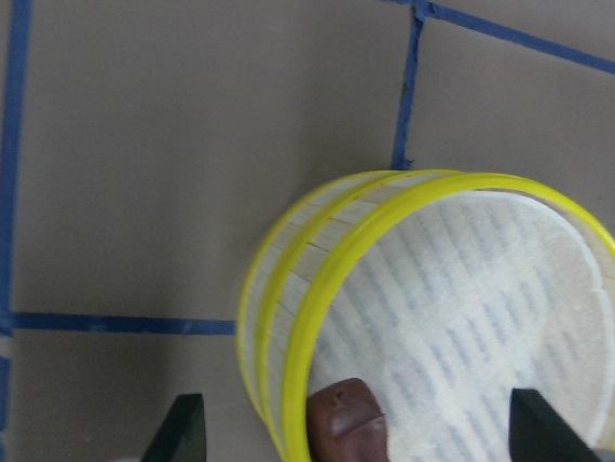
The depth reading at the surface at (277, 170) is thirty-four centimetres.
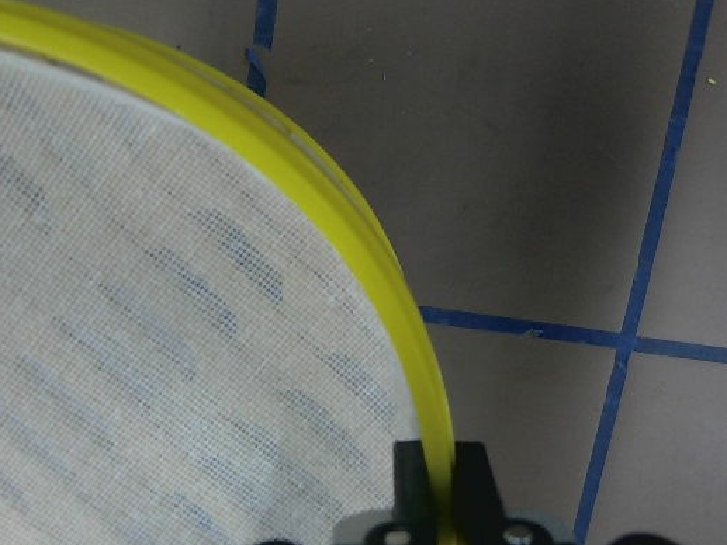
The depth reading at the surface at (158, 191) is fourteen centimetres.
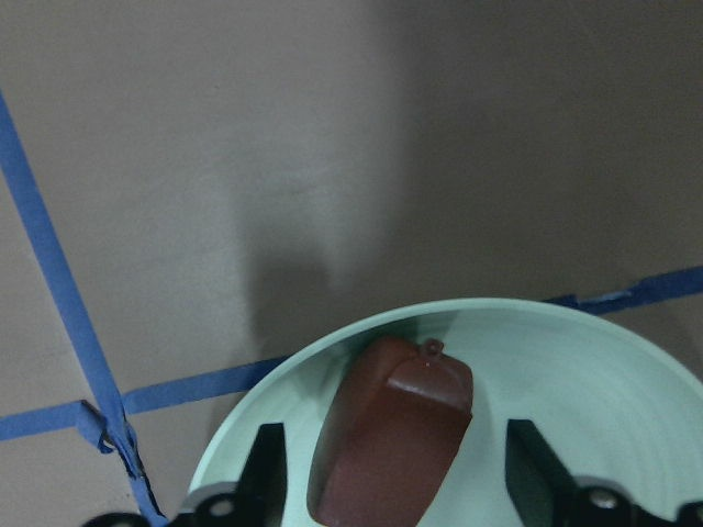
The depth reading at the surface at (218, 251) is eighteen centimetres.
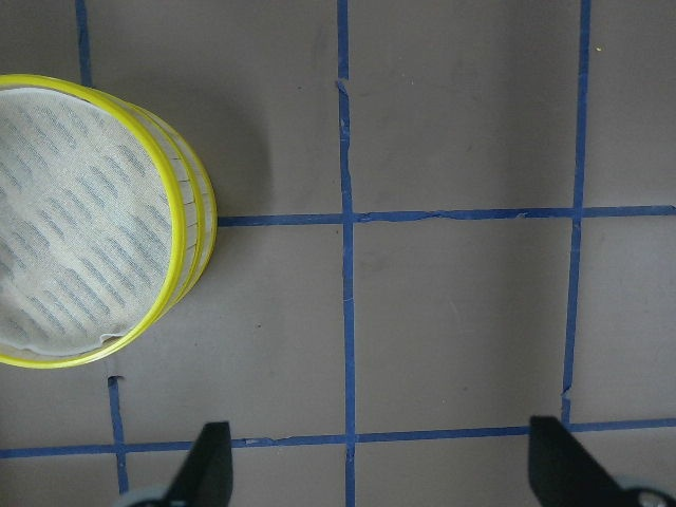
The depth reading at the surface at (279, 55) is forty-six centimetres.
